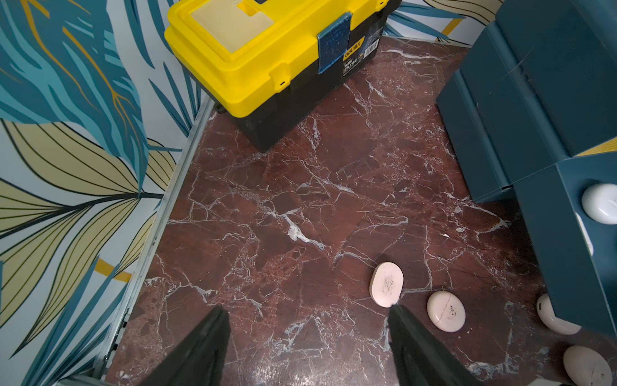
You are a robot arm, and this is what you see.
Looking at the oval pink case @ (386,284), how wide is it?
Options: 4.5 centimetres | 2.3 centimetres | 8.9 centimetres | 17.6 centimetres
4.5 centimetres

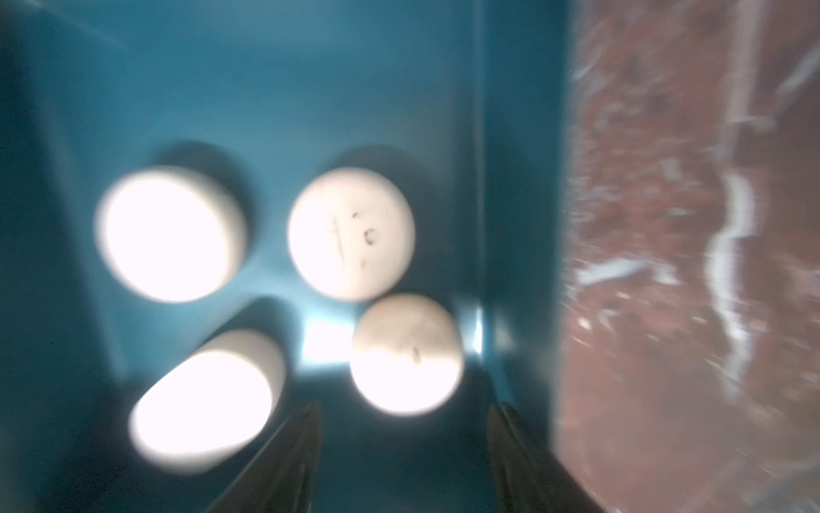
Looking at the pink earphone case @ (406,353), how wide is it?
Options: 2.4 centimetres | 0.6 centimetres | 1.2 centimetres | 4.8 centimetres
4.8 centimetres

